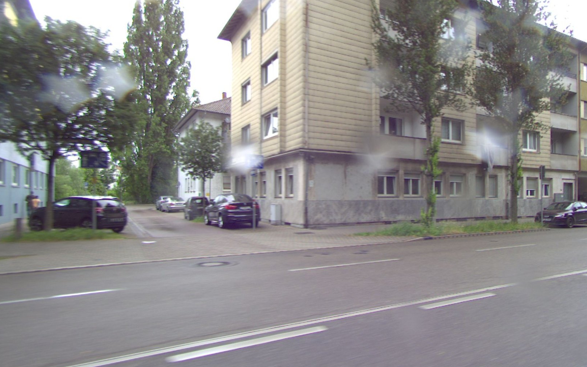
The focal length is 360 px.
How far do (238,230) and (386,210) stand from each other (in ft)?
26.0

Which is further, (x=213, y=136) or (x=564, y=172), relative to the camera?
(x=564, y=172)

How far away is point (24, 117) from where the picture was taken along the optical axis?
11.9 m

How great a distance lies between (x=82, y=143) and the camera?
43.4 ft

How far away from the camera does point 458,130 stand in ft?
69.6

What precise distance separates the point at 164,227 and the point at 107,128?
6.38m

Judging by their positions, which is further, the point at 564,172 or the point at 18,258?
the point at 564,172

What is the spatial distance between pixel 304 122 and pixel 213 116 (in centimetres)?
2364

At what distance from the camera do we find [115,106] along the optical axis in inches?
579

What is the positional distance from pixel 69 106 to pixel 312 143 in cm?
946

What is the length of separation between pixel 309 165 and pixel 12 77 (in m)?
11.4

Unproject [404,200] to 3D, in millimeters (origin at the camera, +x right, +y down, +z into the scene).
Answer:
(6085, 869, 19260)

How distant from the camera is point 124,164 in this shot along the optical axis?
178 feet

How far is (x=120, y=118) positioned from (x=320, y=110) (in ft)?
27.8

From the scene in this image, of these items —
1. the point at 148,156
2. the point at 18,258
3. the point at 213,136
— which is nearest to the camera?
the point at 18,258

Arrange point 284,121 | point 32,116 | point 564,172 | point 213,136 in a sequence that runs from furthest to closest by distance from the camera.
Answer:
point 564,172 → point 213,136 → point 284,121 → point 32,116

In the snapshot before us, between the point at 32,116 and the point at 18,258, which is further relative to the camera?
the point at 32,116

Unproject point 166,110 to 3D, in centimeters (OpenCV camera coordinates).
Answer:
(-1861, -1026, 5374)

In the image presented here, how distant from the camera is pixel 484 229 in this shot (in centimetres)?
1489

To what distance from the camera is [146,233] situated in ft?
48.5

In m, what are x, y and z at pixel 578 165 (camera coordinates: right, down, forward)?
(22.74, -1.39, 27.19)

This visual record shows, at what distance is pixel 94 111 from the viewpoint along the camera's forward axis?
1215cm

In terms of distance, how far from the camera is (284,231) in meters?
14.4
